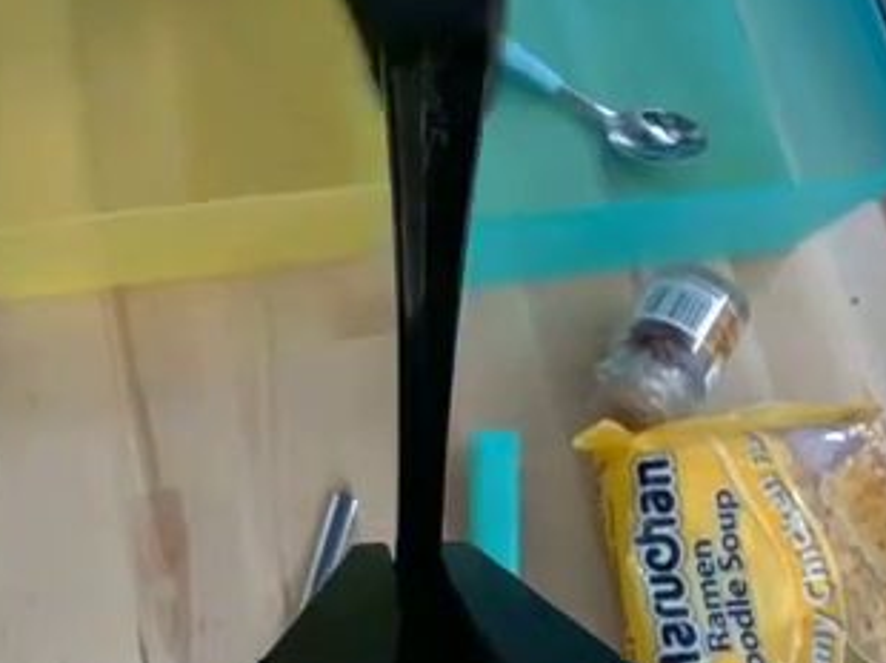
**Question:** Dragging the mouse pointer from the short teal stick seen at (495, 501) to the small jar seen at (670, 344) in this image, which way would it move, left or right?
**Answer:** right

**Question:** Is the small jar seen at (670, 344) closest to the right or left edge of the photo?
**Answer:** right

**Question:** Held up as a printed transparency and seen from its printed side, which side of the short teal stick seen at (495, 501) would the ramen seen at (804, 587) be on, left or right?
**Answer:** right

